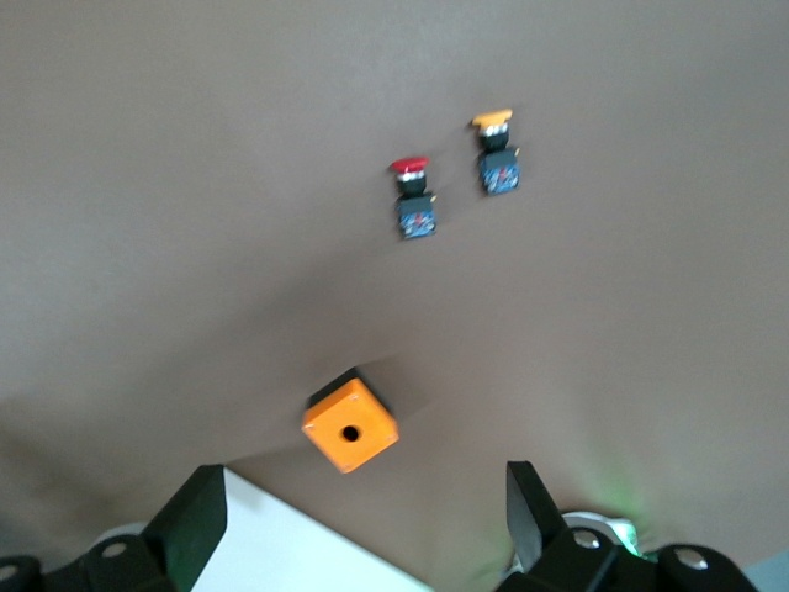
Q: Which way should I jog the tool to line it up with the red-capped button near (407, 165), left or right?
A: Right, no doubt.
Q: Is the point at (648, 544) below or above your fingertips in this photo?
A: In the photo, the point at (648, 544) is below the fingertips.
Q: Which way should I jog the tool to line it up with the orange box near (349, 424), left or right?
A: Left, no doubt.
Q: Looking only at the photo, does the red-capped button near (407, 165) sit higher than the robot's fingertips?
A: Yes.
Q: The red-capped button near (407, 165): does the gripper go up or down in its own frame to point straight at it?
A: Shift up.
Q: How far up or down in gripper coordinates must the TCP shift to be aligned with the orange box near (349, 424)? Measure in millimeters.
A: Move 117 mm down.
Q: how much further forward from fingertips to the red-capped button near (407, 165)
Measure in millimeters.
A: 326 mm in the pointing direction.
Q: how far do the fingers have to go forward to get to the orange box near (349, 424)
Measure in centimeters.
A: The orange box near (349, 424): 33.9 cm.
